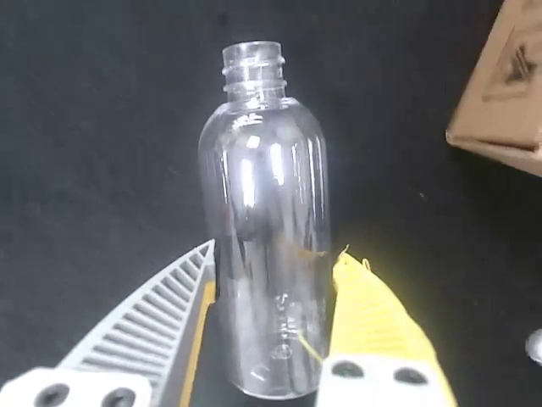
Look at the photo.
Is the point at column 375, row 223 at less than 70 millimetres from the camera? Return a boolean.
false

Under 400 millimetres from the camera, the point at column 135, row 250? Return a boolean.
true

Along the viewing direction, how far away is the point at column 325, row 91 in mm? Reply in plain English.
The depth is 155 millimetres.

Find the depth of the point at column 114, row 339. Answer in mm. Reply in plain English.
About 89 millimetres from the camera.

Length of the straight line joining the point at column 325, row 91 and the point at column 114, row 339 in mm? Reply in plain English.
Around 117 millimetres, point to point.

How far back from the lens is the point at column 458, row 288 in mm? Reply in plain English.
169 millimetres, roughly.

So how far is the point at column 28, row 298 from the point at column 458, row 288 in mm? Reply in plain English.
It's about 188 millimetres.

